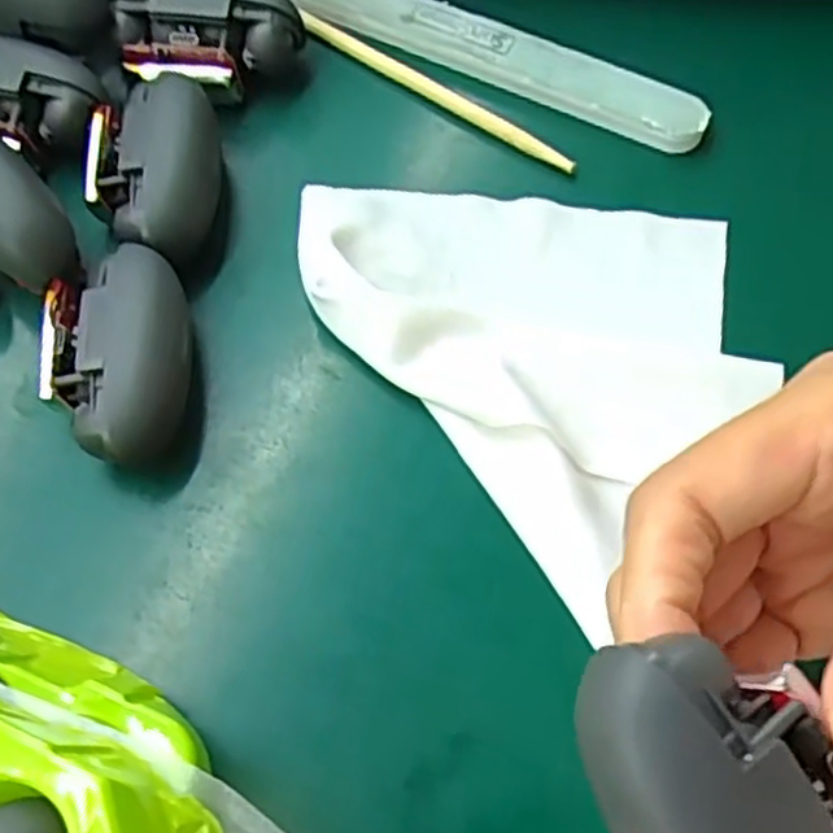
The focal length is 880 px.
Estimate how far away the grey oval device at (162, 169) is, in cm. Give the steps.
Edges: (172, 73), (172, 263)
Actual size ≈ 5.9 cm
Size in the image = 263 - 73 = 190 px
Depth = focal length · actual size / size in the image = 880 · 5.9 / 190 = 27.3 cm
